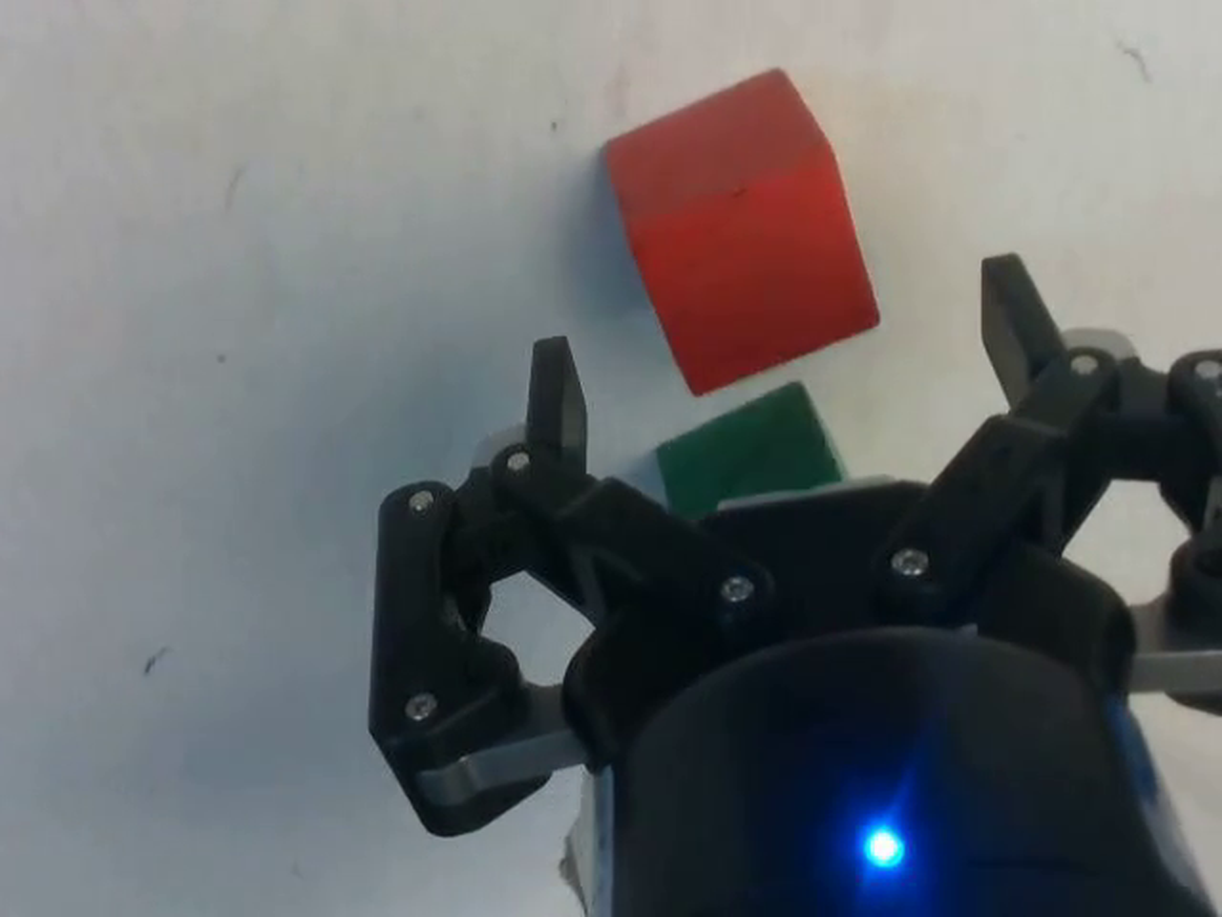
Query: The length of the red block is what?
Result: The overall length of the red block works out to 68 mm.
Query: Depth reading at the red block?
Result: The photo places the red block at a depth of 255 mm.
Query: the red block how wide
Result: The width of the red block is 48 mm.
